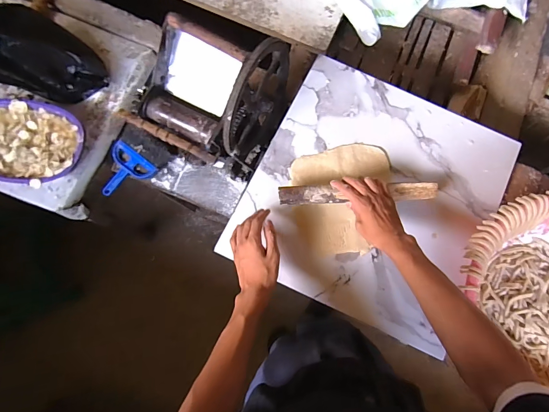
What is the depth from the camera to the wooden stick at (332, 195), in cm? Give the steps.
Opposite edges: (278, 196), (438, 190)
Actual size across the line of sight ≈ 30.7 cm
Apparent size = sqrt((438 - 278)^2 + (196 - 190)^2) = 160 px
Focal length ≈ 320 px
Distance from the camera = focal length * actual size / apparent size = 320 * 30.7 / 160 = 61.4 cm
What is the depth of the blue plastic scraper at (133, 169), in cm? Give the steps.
Opposite edges: (138, 152), (103, 195)
Actual size across the line of sight ≈ 15.2 cm
Apparent size = sqrt((138 - 103)^2 + (195 - 152)^2) = 55 px
Distance from the camera = focal length * actual size / apparent size = 320 * 15.2 / 55 = 88.4 cm
